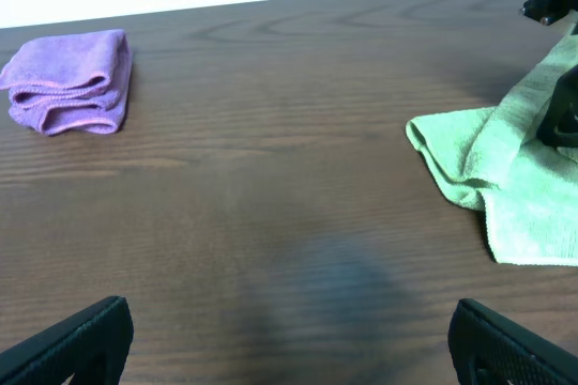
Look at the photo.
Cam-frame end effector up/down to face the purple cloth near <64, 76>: up
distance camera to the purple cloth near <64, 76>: 334 mm
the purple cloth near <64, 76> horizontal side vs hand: left
